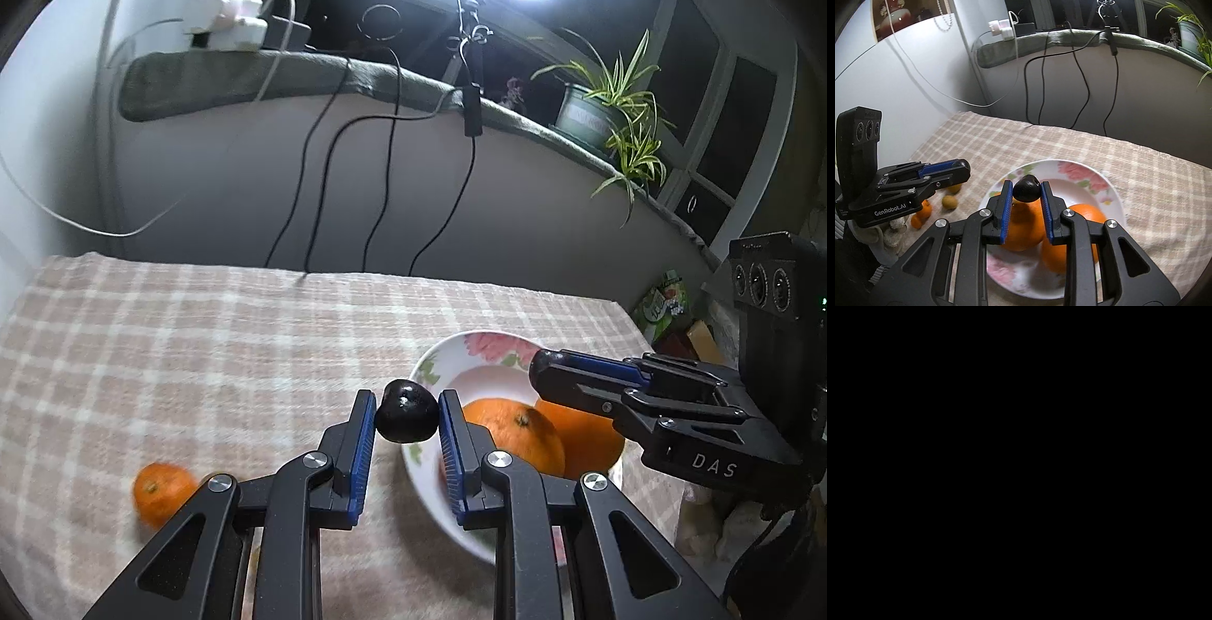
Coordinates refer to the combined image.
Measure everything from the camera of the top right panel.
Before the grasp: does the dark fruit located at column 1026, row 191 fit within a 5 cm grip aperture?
yep
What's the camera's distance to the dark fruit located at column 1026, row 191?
10.8 cm
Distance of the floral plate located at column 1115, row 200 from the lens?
13.7 cm
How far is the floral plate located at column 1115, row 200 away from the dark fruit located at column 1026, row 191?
11.1 cm
